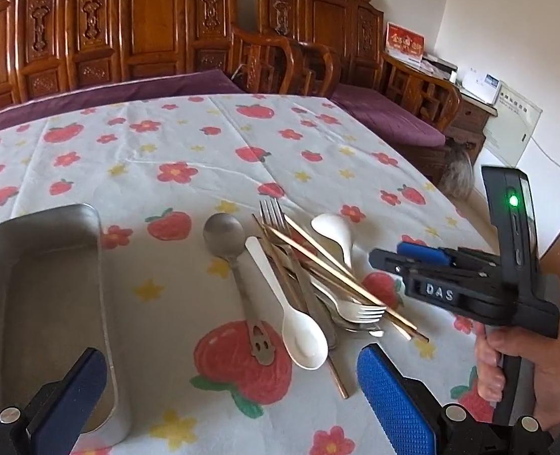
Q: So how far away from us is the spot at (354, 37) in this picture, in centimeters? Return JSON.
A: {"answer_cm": 135.9}
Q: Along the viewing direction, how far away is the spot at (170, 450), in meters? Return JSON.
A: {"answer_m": 0.164}
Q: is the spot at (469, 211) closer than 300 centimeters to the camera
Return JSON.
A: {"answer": true}
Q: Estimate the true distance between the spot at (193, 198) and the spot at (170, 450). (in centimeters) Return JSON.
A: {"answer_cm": 28.2}
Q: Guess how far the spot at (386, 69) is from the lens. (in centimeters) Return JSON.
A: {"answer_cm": 145.4}
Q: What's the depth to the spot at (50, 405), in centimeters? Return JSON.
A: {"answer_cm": 5.8}
